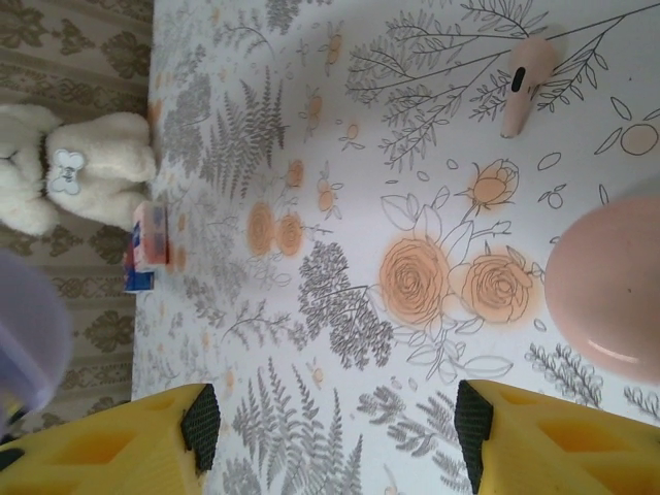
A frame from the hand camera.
1. After exchanging the two side halves of this picture, would the left half contain the earbud at (532,61)?
a) no
b) yes
b
2. Which way should the round pink disc slide to reach the nearer side edge of the photo, right or left?
a) right
b) left
a
3. Scanning the photo from its right edge to its left, does the centre come before or after the round pink disc?
a) before
b) after
b
